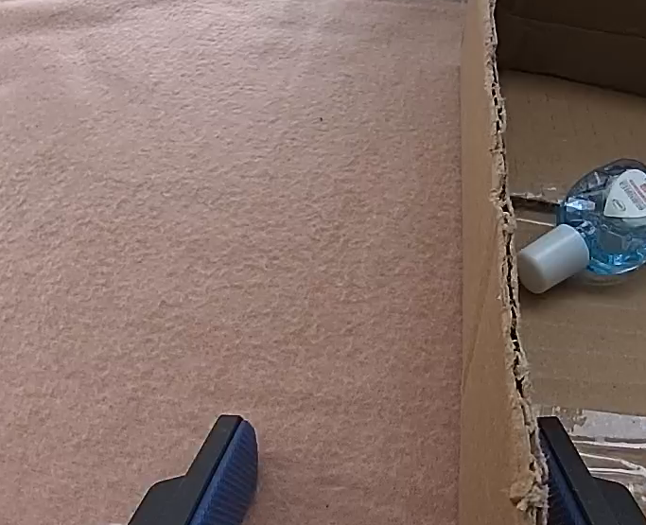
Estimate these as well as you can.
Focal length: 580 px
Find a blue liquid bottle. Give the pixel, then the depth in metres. (618, 220), 0.14 metres
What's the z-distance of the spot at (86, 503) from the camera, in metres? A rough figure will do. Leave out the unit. 0.12
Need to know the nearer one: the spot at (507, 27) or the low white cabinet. not found
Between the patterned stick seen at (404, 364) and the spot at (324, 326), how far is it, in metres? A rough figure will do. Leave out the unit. not found
